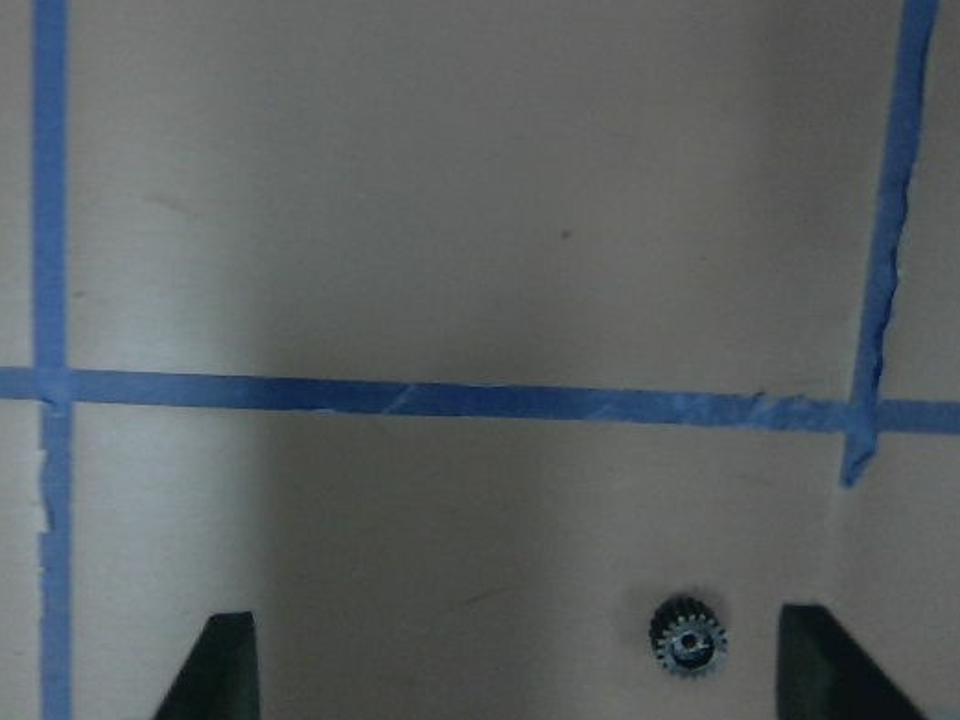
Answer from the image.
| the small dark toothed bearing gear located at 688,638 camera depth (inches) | 10 |
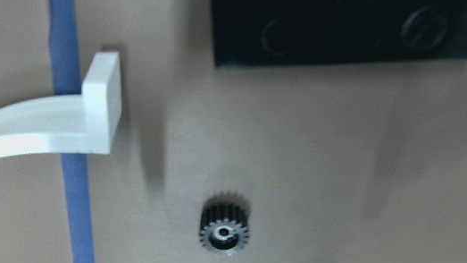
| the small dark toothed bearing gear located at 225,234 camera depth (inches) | 7 |
